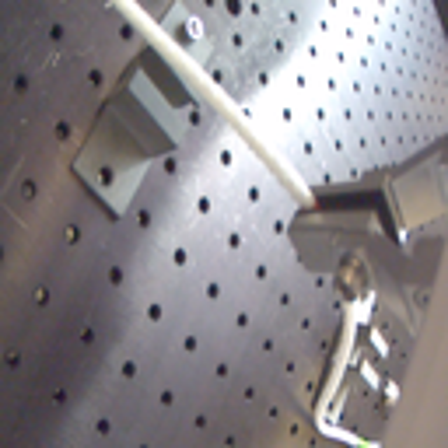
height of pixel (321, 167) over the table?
0.0 cm
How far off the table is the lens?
16.0 cm
